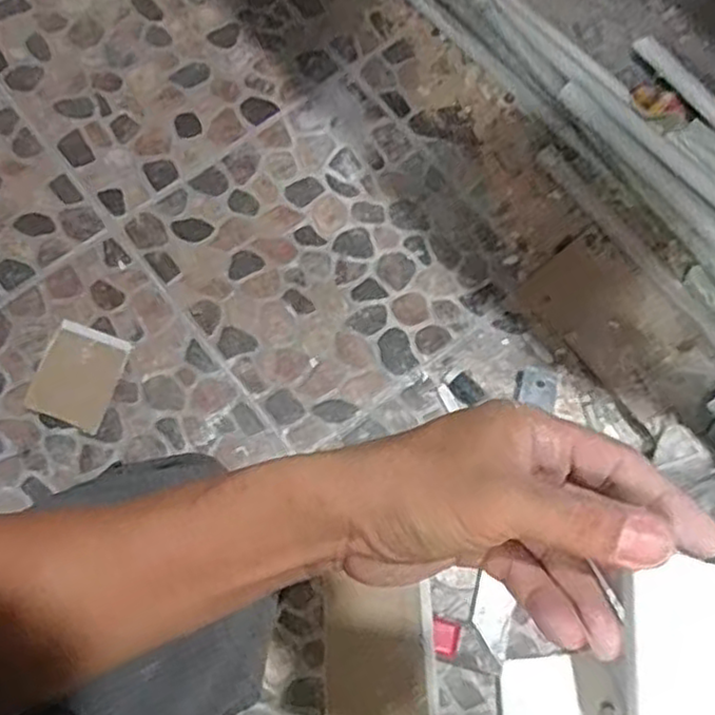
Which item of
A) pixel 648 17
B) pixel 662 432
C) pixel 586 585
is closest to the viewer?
pixel 586 585

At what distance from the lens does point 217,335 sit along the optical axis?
765 millimetres

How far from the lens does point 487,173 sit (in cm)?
85.9

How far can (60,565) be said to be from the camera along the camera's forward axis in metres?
0.29

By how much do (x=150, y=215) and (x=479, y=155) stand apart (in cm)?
37.4

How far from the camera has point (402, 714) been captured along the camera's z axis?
644mm

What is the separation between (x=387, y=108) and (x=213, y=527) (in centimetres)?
69.2

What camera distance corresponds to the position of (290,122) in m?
0.86

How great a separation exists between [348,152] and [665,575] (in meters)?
0.62

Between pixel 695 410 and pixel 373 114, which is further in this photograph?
pixel 373 114

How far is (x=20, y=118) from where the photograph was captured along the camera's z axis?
0.81 m

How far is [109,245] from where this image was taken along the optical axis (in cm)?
78.2

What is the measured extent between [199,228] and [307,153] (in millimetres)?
149

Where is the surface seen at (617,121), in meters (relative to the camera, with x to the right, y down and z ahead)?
(0.267, -0.244, 0.834)

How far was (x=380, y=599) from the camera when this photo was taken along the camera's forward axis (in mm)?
677

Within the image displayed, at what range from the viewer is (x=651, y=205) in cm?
83.3

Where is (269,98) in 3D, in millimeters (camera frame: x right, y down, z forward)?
(-107, -297, 867)

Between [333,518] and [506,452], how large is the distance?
0.07 m

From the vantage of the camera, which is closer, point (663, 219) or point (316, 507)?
point (316, 507)

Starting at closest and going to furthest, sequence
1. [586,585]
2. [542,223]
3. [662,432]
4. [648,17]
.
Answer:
[586,585], [662,432], [542,223], [648,17]

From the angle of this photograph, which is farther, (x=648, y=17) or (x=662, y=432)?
(x=648, y=17)

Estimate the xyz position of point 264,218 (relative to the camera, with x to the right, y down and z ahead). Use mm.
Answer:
(-108, -152, 821)

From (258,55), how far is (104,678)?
74.2 cm
